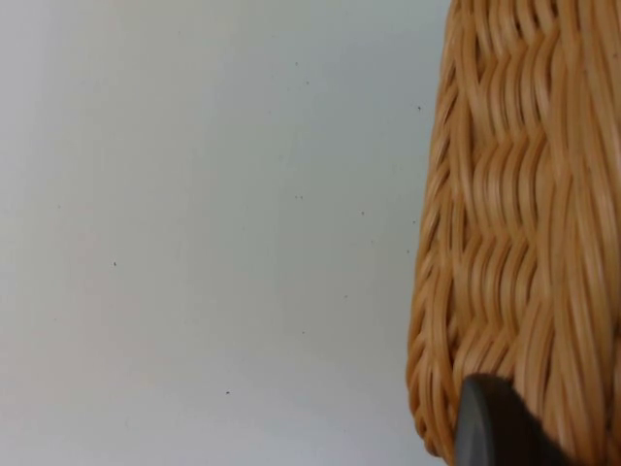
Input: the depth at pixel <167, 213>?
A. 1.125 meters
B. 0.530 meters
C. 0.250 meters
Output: C
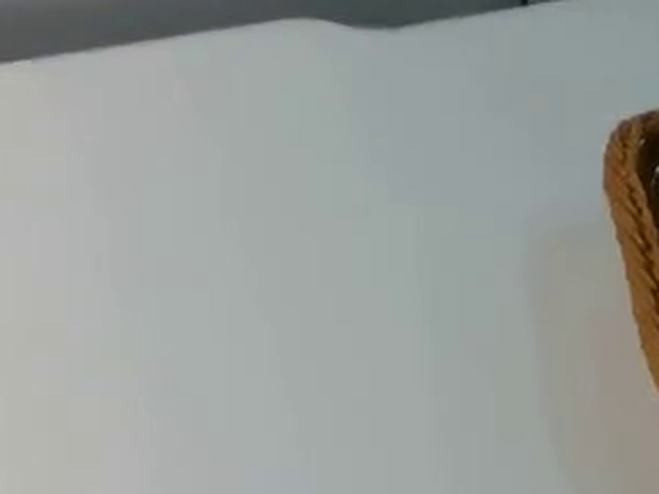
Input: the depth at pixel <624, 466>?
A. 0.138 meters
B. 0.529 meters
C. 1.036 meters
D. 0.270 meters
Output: B
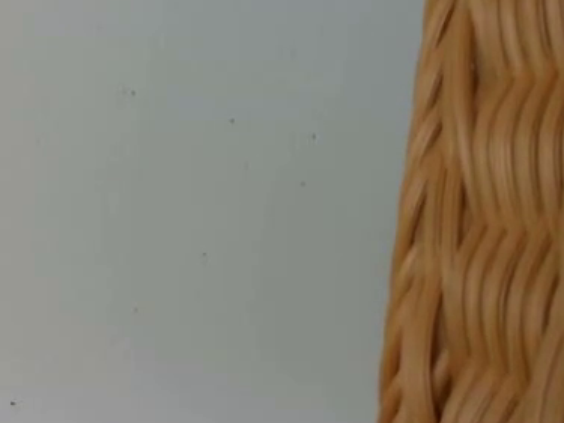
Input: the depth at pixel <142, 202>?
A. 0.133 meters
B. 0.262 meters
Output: B
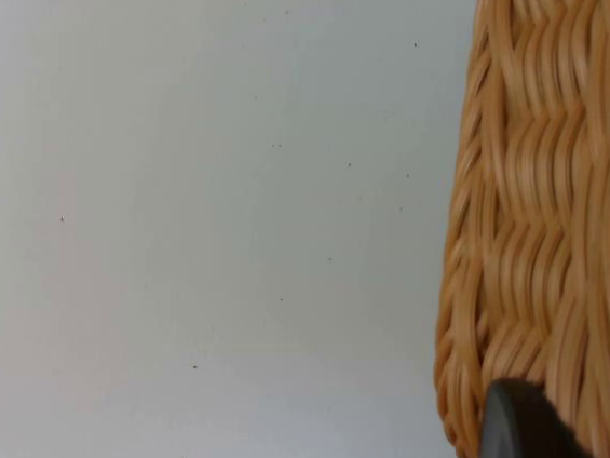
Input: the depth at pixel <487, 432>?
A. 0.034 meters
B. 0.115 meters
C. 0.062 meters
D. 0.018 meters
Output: B
